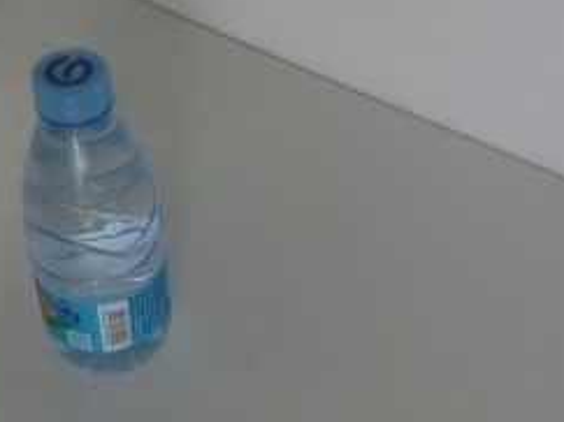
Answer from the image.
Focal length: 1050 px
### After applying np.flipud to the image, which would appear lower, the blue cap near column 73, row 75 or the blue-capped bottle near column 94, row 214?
The blue cap.

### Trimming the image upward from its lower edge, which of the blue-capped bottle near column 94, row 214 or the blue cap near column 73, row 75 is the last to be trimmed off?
The blue cap.

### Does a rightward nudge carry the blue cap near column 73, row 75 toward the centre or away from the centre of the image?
Toward the centre.

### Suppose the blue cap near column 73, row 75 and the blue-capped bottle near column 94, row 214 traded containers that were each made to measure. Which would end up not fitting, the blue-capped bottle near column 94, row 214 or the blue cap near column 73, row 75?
The blue-capped bottle.

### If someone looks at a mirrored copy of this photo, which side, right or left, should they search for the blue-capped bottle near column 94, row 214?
Right.

